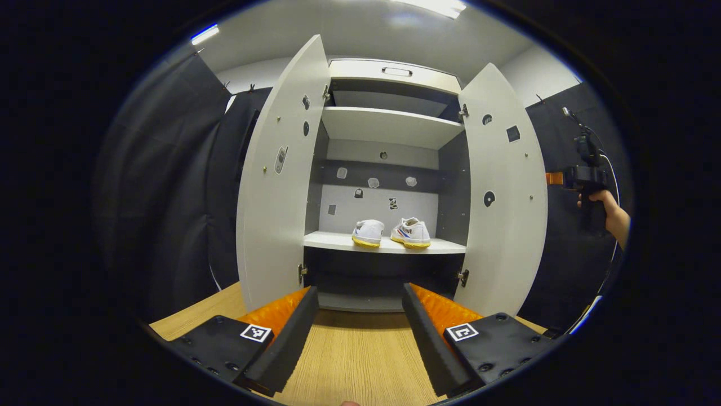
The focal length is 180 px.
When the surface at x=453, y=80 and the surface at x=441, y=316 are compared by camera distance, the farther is the surface at x=453, y=80.
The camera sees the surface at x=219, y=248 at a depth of 80.6 centimeters.
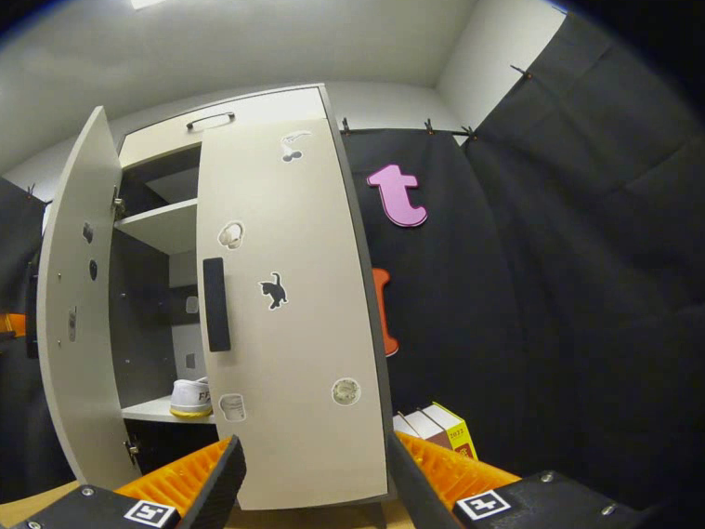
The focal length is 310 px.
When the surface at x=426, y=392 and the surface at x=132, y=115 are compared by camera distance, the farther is the surface at x=132, y=115.
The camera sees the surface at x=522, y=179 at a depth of 95.1 centimeters.
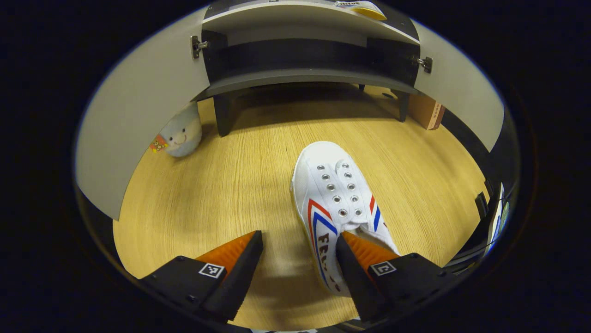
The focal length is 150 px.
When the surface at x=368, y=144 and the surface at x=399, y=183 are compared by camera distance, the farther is the surface at x=368, y=144.
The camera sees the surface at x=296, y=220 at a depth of 17.4 centimeters.
